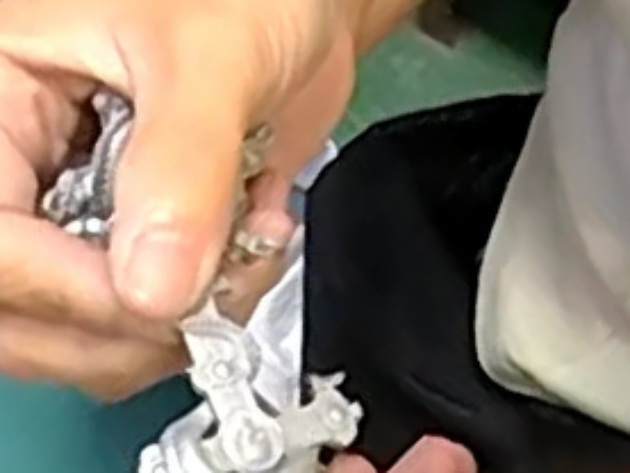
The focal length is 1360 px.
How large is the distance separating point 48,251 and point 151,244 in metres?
0.02

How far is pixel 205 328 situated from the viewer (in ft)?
0.69

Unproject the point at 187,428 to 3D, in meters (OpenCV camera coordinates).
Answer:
(-0.019, 0.028, 0.203)

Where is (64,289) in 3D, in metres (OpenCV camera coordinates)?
(-0.039, 0.008, 0.216)

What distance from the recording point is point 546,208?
489 millimetres

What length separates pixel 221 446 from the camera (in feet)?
0.66

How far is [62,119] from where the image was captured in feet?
0.81

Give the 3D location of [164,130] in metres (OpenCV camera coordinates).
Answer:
(-0.024, -0.017, 0.218)

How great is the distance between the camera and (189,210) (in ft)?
0.70

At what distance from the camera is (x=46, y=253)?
0.714 feet

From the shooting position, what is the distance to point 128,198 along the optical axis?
0.21 m

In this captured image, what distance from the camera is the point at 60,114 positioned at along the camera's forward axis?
0.25m

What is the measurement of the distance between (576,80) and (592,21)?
23 millimetres

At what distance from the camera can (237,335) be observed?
0.21 meters

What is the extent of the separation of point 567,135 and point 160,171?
0.27 meters

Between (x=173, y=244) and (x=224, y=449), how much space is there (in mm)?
32
